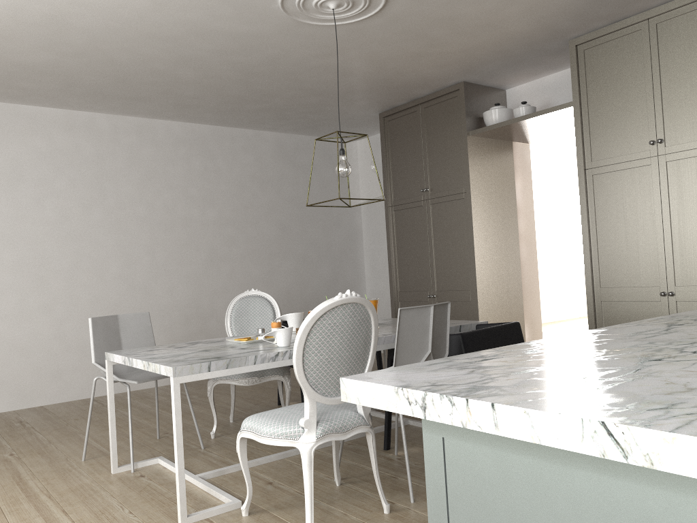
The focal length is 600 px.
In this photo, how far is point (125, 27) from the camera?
11.4 feet

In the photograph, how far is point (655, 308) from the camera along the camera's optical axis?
12.2 feet

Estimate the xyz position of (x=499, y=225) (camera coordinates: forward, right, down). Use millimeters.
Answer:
(5013, 1252, -297)

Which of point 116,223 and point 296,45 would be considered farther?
point 116,223

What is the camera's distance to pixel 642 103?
374cm

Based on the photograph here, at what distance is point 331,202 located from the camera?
654 cm

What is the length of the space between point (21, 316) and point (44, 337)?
0.24 metres

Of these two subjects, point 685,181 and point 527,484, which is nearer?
point 527,484

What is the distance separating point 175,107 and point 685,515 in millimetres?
5072

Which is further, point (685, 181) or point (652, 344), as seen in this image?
point (685, 181)

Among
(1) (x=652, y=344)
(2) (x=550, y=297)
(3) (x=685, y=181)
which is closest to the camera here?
(1) (x=652, y=344)

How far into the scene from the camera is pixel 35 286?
4.75m

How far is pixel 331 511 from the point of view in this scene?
2.27m

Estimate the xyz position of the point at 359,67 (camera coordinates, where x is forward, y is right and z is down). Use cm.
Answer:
(438, 8, -141)

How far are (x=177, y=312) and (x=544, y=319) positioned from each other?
5.50 meters

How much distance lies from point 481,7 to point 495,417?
10.8ft

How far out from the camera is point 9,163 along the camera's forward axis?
469cm

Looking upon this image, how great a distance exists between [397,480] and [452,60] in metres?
3.03

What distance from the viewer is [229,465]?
2.91 m

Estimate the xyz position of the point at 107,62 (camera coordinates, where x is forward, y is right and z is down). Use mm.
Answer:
(3989, -1595, -1311)

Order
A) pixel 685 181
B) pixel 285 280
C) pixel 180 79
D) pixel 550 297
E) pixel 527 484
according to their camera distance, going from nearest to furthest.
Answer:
pixel 527 484, pixel 685 181, pixel 180 79, pixel 285 280, pixel 550 297

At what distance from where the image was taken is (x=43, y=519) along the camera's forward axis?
2363 mm

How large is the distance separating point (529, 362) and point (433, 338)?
156 cm
